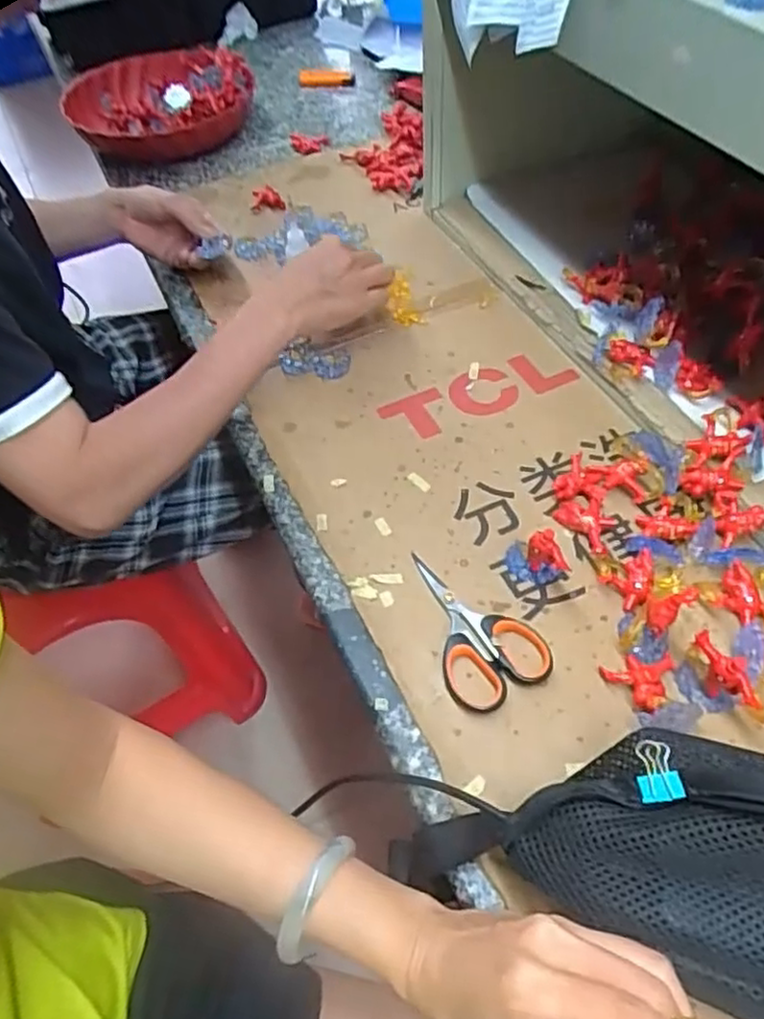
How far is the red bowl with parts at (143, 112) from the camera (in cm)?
99.4
